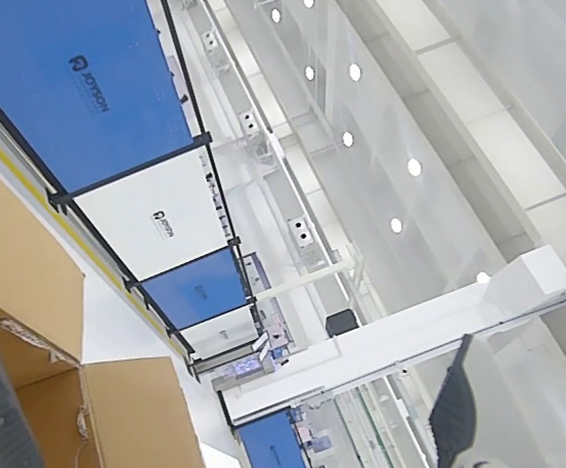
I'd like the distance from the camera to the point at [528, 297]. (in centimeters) 684.2 centimeters, roughly.
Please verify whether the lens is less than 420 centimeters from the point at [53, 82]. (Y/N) Y.
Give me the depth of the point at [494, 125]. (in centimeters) Close to 799.5 centimeters.
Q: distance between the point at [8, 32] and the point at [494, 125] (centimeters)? About 721.3 centimeters, straight-line.
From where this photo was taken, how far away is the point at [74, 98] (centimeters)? Roughly 276.8 centimeters from the viewpoint.
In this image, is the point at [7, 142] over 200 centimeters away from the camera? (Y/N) Y.
